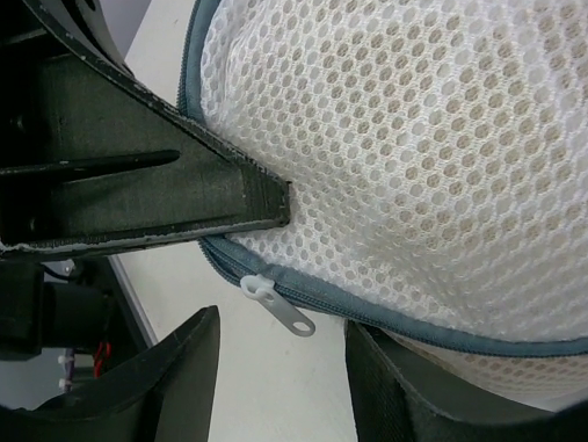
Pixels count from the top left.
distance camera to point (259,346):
32.3 cm.
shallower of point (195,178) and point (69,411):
Point (69,411).
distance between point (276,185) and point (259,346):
22.1 cm.
